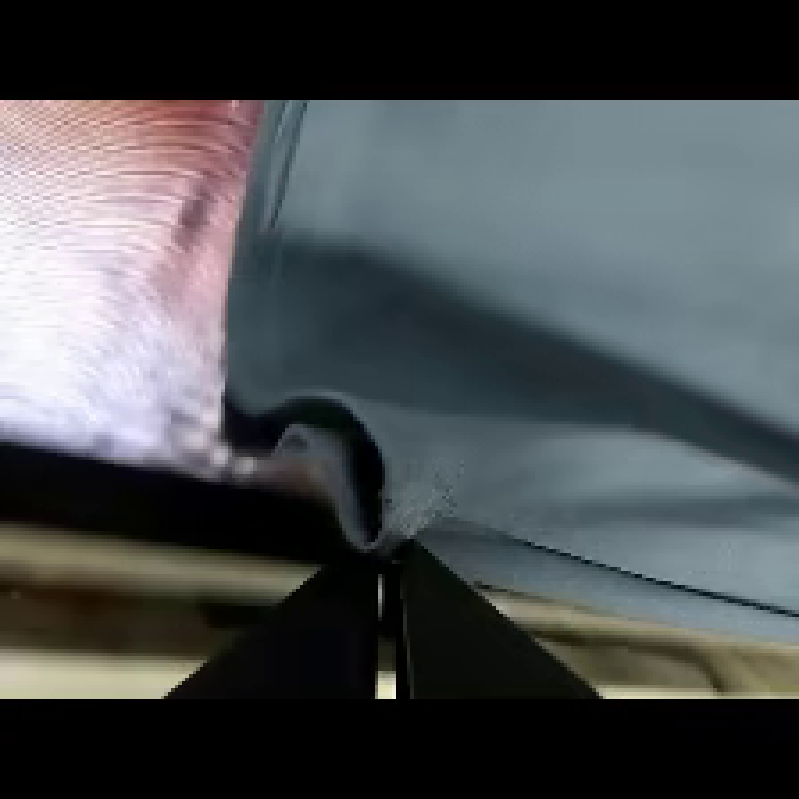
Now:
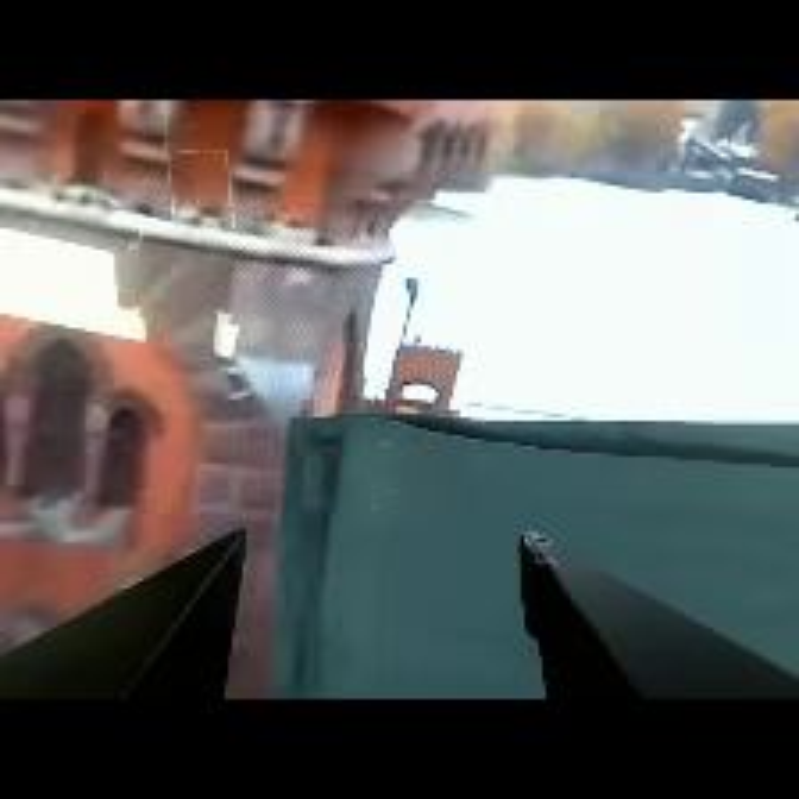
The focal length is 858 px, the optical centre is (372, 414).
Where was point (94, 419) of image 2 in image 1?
out of view
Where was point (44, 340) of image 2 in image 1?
out of view
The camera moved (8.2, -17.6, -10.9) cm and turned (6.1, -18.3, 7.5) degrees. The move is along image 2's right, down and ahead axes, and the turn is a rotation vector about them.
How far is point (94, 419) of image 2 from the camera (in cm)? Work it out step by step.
In image 1: out of view, so can't triangulate
Depth by eye ≈ 30.0 cm
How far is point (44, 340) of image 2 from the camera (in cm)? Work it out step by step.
In image 1: out of view, so can't triangulate
Depth by eye ≈ 28.8 cm
